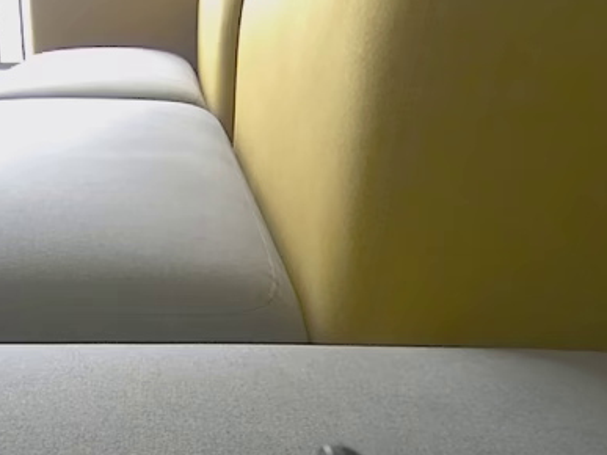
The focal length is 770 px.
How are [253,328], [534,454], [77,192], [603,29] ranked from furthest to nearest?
[77,192] > [253,328] > [603,29] > [534,454]

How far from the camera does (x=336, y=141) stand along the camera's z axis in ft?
2.197

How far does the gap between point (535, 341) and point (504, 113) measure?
176mm

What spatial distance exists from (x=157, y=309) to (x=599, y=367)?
340 millimetres

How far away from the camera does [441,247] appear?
621 mm

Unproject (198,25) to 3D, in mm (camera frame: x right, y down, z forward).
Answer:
(-315, -594, 2410)

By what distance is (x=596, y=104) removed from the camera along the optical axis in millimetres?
594

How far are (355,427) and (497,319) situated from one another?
10.66 inches

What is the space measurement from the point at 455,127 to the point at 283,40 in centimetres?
42.0

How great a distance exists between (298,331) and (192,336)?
0.097 metres

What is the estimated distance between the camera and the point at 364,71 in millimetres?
622

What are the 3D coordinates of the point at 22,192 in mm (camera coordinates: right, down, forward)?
(-314, -43, 859)

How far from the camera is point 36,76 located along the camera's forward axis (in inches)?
76.02

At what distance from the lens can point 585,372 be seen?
498 millimetres

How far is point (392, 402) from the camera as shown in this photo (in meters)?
0.423

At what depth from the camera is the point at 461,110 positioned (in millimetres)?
597

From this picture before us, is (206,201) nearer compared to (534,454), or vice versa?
(534,454)

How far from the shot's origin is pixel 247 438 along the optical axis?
1.193ft

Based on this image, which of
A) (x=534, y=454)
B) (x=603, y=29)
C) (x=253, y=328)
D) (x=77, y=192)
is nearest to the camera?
(x=534, y=454)

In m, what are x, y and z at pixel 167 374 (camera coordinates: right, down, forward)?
(-0.074, 0.081, 0.426)

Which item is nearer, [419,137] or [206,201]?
[419,137]

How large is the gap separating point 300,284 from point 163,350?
315 mm

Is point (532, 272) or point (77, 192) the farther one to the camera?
point (77, 192)
